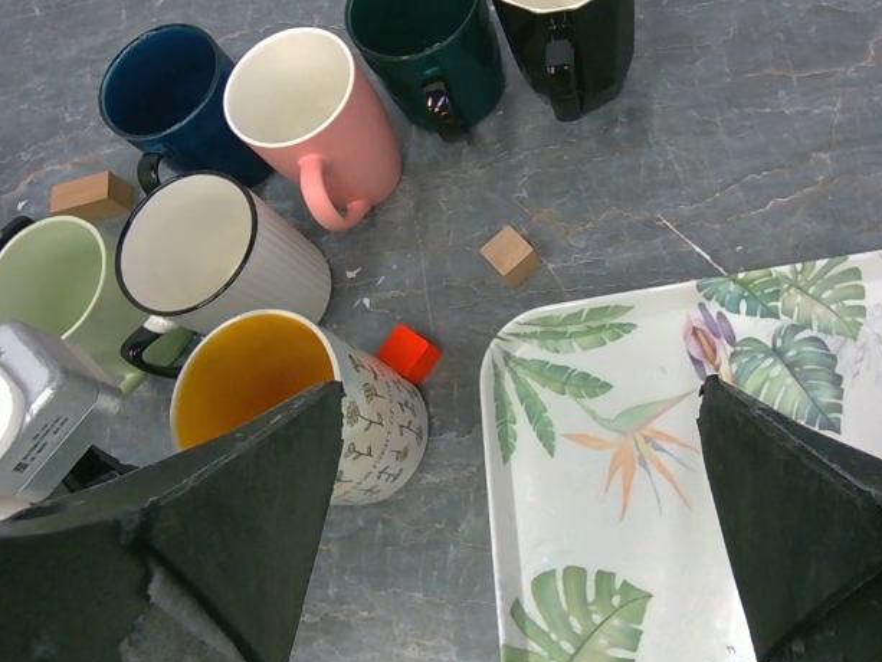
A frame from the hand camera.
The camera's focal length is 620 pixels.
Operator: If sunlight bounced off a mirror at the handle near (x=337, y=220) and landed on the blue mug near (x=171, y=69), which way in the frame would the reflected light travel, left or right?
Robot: Left
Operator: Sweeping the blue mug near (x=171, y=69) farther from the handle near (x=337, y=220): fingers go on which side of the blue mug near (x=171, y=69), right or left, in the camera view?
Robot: Right
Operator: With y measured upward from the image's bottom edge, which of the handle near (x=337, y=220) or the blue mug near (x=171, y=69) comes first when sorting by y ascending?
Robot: The handle
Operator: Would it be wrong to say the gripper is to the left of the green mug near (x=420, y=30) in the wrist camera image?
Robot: Yes
